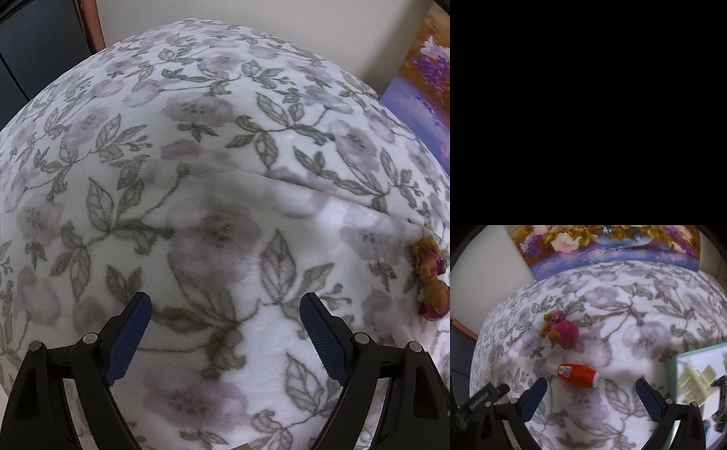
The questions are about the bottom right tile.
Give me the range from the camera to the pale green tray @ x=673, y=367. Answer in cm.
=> 9.2cm
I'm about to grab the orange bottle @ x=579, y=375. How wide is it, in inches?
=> 1.0in
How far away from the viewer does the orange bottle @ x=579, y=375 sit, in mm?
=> 123mm
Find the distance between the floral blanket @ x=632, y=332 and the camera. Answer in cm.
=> 14.2cm
